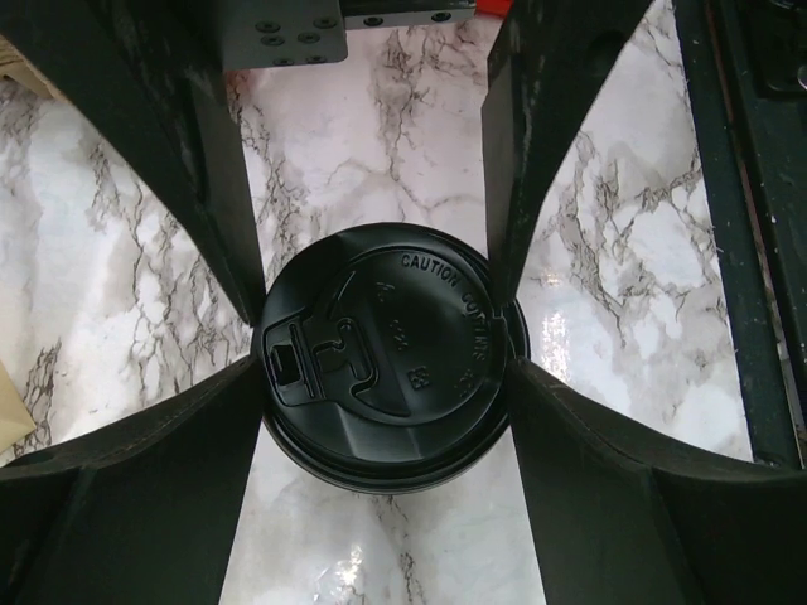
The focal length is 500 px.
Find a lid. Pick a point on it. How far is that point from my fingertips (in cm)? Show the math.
Where the fingertips would meet: pixel (385, 370), depth: about 14.9 cm
Lid: pixel (382, 340), depth: about 15.0 cm
Ahead = object depth - fingertip depth = 15.0 - 14.9 = 0.1 cm
Right of the fingertips: about -0.1 cm
Down from the fingertips: about -0.9 cm
Total distance = sqrt(ahead^2 + right^2 + down^2) = sqrt(0.1^2 + (-0.1)^2 + (-0.9)^2) = 0.9 cm
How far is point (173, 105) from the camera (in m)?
0.106
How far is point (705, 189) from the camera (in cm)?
31.0
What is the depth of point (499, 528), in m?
0.238
